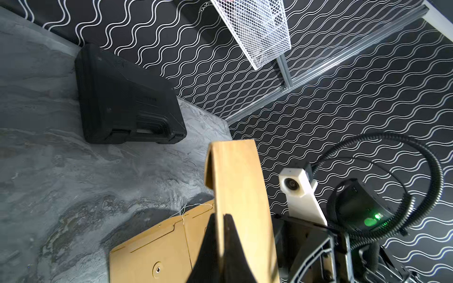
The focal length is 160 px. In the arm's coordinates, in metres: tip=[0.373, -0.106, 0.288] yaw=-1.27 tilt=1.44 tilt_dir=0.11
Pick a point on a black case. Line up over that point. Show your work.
Black case: pixel (123, 98)
Spot straight below the gripper: (44, 281)
Offset right in the image ~ -0.073 m (as if seen from straight overhead; perspective puts the point's pixel right of the landing spot)
Offset up in the image ~ 0.252 m
Image right, in the arm's axes = (cos(yaw), sin(yaw)) = (cos(-1.27), sin(-1.27)) = (0.296, -0.955)
Image up, in the arm's axes = (-sin(yaw), cos(yaw)) = (0.955, 0.296)
Move = offset right * image right + offset up * image up = -0.073 * (0.296, -0.955) + 0.252 * (0.955, 0.296) = (0.219, 0.144) m
Goal = tip + move = (0.373, -0.106) + (0.219, 0.144) = (0.592, 0.038) m
Length of the move = sqrt(0.219**2 + 0.144**2) = 0.262 m
Lined up before the move (within 0.02 m)? 0.262 >= 0.02, so no
